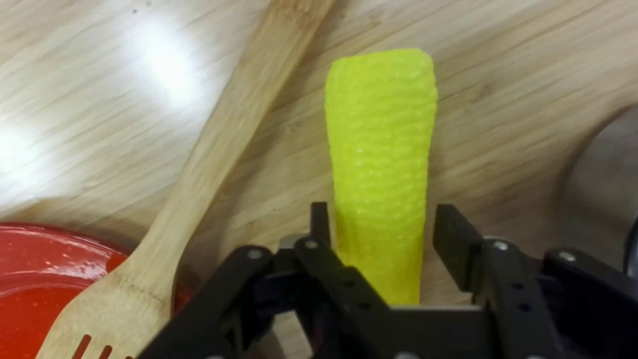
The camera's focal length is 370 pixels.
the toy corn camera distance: 14.5 centimeters
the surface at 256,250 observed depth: 11.7 centimeters
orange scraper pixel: not in frame
